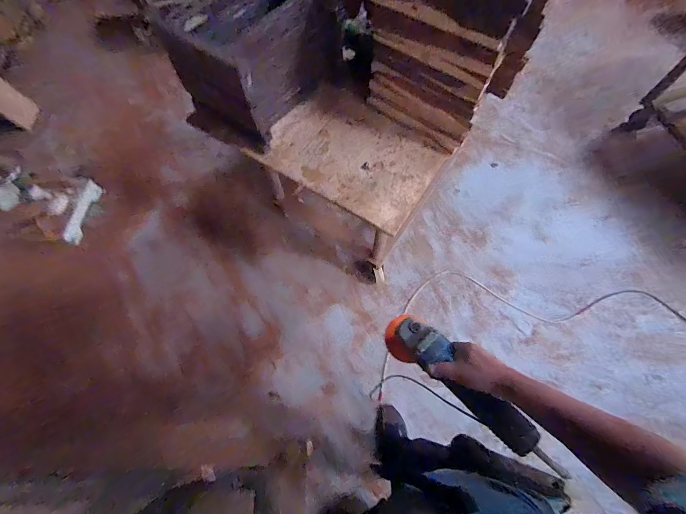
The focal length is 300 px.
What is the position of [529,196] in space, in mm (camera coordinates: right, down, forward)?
(1010, -327, 1641)

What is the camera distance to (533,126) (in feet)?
5.886

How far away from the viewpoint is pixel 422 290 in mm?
1463

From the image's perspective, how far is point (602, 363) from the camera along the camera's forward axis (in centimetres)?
128.7

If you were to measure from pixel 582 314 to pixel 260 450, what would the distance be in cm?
145.1

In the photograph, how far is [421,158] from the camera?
890 millimetres

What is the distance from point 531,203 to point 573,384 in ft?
2.949

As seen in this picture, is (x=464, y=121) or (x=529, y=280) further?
(x=529, y=280)

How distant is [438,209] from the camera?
5.325 feet

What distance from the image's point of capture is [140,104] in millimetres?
2025

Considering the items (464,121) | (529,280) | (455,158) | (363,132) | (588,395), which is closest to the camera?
(464,121)

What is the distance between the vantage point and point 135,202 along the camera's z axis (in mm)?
1820

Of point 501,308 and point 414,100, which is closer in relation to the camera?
point 414,100

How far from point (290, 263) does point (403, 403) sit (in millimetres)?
819

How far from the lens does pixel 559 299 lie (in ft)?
4.671

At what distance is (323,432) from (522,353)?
0.931 m

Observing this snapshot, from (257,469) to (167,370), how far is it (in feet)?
2.059

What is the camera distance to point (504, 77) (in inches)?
37.30

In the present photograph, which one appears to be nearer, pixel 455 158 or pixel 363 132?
pixel 363 132

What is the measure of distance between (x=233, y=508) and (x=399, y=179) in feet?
2.767

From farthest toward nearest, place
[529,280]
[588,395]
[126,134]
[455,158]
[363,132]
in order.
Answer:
[126,134] > [455,158] > [529,280] > [588,395] > [363,132]

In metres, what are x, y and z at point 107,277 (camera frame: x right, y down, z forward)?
(-1.290, 0.115, 1.659)

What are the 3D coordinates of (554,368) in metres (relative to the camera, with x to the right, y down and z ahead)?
(0.911, 0.483, 1.305)
